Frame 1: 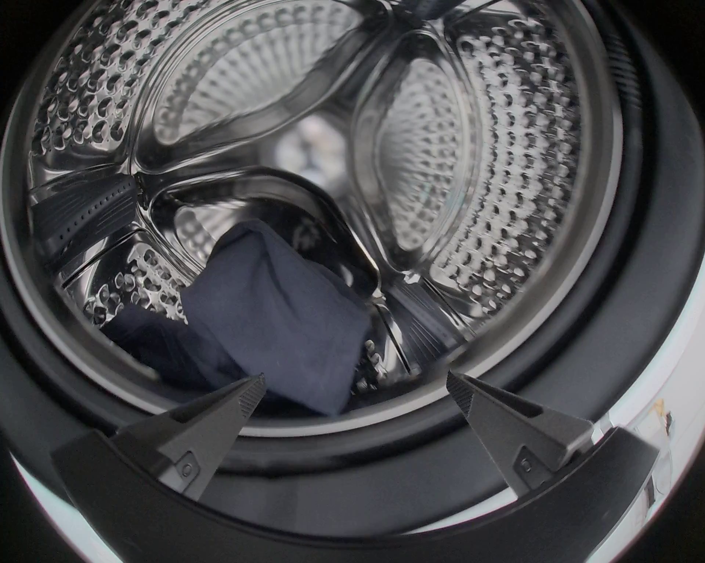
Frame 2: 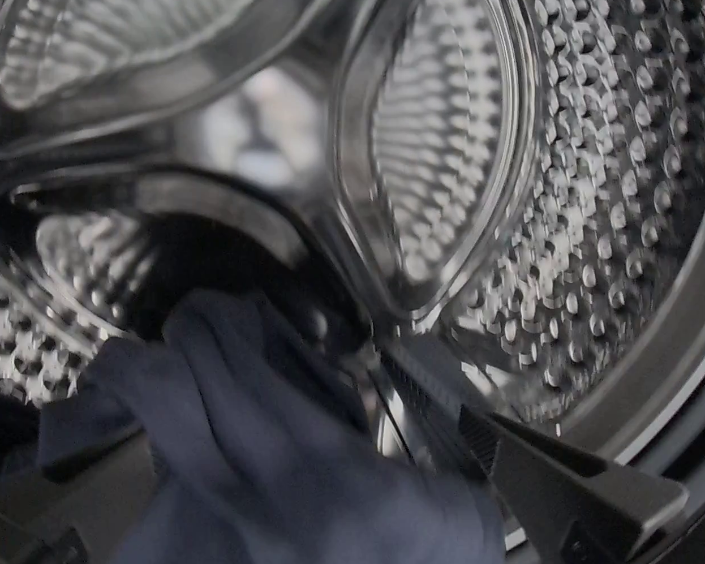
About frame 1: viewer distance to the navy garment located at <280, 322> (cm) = 12.6
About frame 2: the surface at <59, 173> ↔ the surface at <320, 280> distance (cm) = 21.5
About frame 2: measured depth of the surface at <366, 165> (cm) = 19.9
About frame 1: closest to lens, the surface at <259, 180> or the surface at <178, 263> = surface at <259, 180>
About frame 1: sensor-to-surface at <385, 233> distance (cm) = 27.2
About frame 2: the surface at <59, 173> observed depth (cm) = 13.4
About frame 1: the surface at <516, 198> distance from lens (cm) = 18.6
